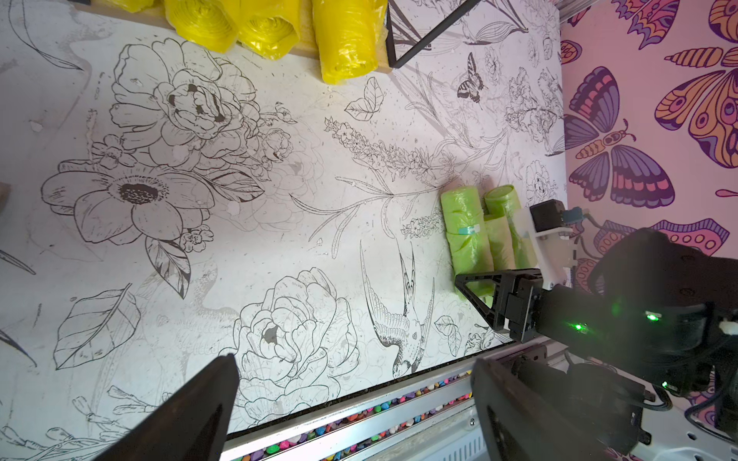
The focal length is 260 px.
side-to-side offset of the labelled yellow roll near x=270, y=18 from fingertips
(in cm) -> left: 7.2 centimeters
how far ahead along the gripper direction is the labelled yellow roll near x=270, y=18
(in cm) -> 20.5 centimeters
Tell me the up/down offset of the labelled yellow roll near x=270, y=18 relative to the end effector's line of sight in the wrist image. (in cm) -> up: 13.6 centimeters
